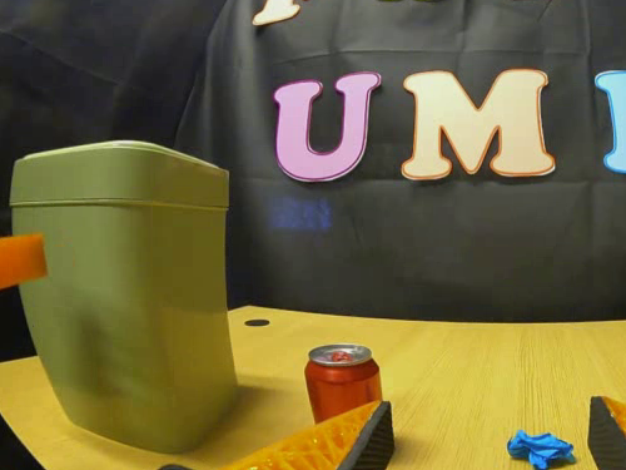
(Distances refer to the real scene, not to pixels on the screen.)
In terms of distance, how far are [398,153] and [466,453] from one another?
778 millimetres

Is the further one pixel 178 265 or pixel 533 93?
pixel 533 93

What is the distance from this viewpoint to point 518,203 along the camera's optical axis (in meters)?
0.794

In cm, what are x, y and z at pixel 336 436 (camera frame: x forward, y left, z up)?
(12.5, -0.2, -7.5)

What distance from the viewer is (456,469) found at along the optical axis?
0.270 m

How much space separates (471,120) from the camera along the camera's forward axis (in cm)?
85.9

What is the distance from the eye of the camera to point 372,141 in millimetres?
970

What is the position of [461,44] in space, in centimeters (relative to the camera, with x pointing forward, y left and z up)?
(89.0, -32.2, 55.1)

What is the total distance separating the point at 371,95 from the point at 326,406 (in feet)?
2.902

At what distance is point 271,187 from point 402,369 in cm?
70.4

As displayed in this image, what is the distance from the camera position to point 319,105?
1.051 metres

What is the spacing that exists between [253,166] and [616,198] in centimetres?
90.7

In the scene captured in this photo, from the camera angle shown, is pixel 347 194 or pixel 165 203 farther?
pixel 347 194

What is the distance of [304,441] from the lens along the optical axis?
0.120 m

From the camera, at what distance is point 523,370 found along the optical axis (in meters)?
0.462

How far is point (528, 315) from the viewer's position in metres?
0.775

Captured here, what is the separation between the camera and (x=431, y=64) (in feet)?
3.015

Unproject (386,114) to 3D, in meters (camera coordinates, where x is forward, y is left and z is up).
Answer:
(0.959, -0.161, 0.332)

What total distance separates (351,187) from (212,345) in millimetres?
668

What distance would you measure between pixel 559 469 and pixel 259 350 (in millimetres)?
509

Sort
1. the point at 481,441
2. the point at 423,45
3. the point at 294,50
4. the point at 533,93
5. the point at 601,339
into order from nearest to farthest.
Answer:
the point at 481,441 → the point at 601,339 → the point at 533,93 → the point at 423,45 → the point at 294,50

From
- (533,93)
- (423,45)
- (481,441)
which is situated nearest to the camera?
(481,441)

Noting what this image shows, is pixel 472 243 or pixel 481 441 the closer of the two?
pixel 481 441
